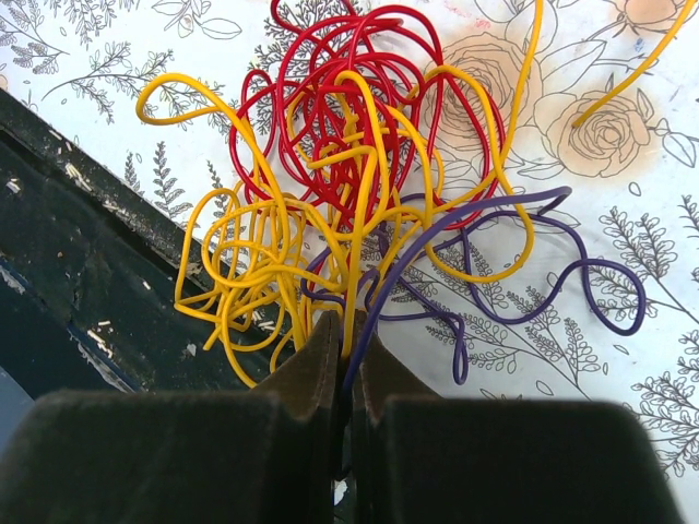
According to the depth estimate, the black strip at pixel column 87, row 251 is 22.6 centimeters from the camera.
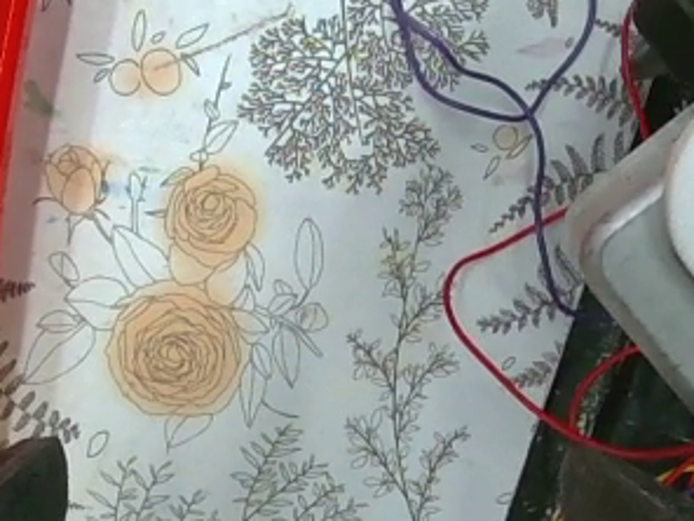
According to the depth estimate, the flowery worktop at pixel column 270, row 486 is 27.5 centimeters from the camera.
